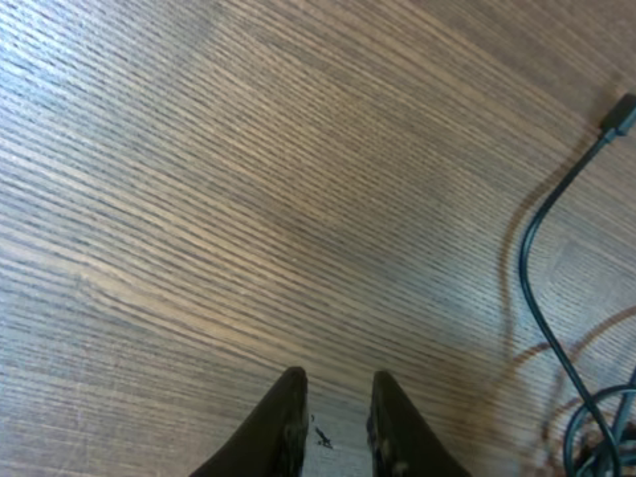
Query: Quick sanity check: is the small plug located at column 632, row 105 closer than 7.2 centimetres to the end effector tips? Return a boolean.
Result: False
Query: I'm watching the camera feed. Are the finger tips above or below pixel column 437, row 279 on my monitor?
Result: Below
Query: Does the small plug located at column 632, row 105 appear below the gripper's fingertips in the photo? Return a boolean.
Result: False
